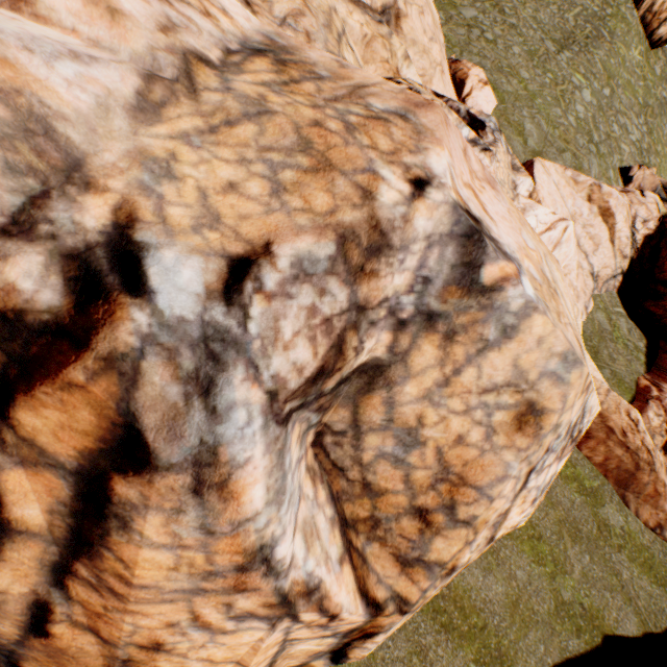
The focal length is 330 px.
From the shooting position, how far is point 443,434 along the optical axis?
400 cm

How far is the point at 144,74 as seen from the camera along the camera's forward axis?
9.45ft

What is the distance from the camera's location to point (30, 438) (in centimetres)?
260

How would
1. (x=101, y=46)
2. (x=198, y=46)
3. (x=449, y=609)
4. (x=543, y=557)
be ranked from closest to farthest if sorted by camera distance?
(x=101, y=46) < (x=198, y=46) < (x=449, y=609) < (x=543, y=557)

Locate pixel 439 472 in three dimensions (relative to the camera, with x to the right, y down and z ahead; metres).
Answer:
(1.30, 1.70, 4.09)

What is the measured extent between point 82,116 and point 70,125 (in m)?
0.13

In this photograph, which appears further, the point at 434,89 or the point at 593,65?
the point at 593,65

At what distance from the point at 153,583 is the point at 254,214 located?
3351mm

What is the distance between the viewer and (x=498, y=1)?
68.8 feet

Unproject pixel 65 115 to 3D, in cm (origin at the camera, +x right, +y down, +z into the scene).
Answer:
(-205, -167, 255)

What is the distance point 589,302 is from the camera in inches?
631

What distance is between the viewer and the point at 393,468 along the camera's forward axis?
4.13m

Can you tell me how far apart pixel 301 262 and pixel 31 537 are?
3456mm

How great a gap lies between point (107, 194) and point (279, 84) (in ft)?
6.89

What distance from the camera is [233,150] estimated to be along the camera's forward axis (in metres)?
2.98

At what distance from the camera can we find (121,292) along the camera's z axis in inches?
93.6

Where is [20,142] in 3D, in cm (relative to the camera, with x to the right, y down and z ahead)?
(-225, -138, 240)

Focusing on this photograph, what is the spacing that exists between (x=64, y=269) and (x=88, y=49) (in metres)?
1.95

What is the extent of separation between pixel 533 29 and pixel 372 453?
29282mm

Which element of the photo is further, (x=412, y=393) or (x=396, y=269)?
(x=412, y=393)

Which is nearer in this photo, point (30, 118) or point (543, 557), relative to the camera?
point (30, 118)

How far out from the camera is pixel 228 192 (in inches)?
112

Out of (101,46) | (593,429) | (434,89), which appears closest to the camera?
(101,46)
